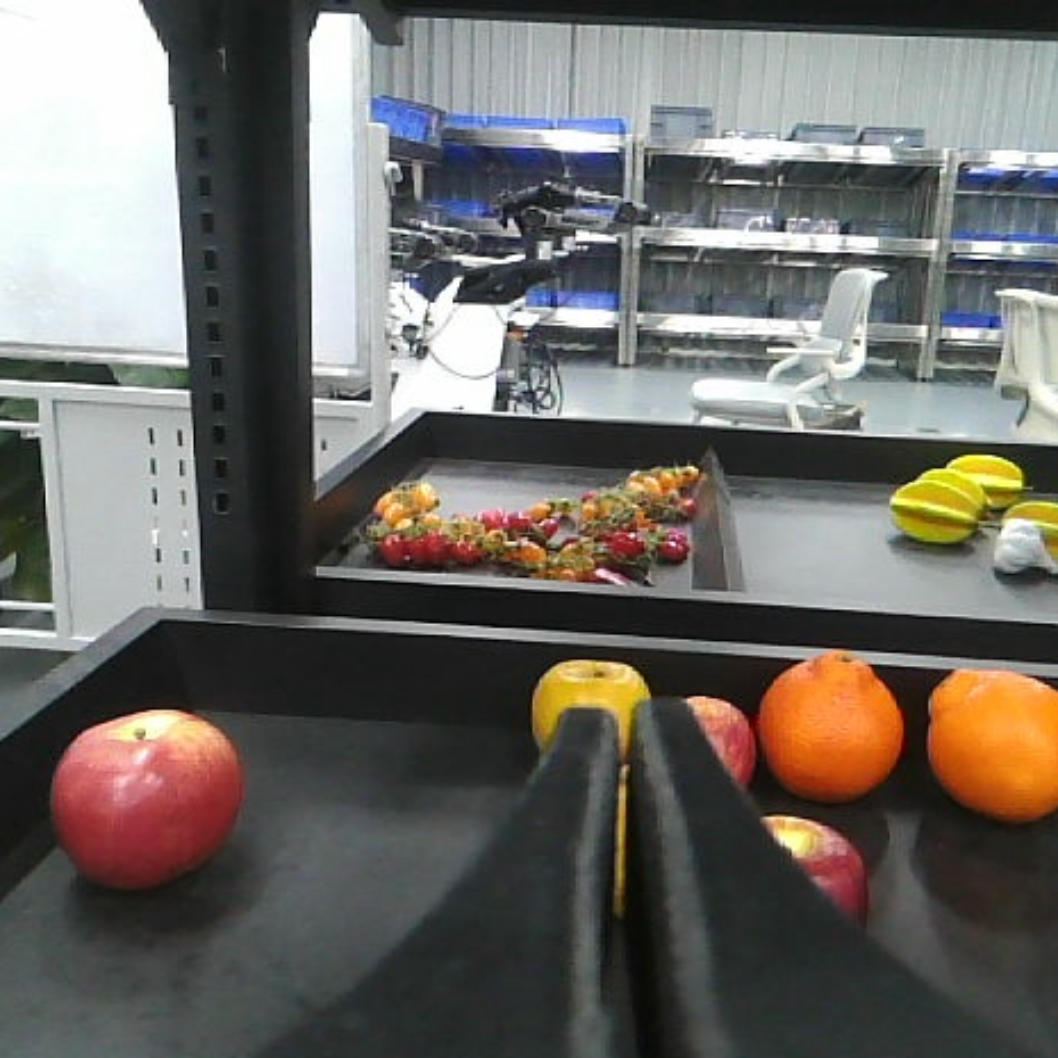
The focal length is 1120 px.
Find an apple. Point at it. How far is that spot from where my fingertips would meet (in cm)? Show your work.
Where the fingertips would meet: pixel (621, 788), depth: about 12.0 cm
Apple: pixel (146, 786), depth: about 57.6 cm
Forward = object depth - fingertip depth = 57.6 - 12.0 = 45.6 cm
Right of the fingertips: about -23.9 cm
Down from the fingertips: about 11.0 cm
Distance = sqrt(forward^2 + right^2 + down^2) = sqrt(45.6^2 + (-23.9)^2 + 11.0^2) = 52.6 cm
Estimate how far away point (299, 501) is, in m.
0.87
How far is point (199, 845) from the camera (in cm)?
59.2
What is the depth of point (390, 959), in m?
0.07
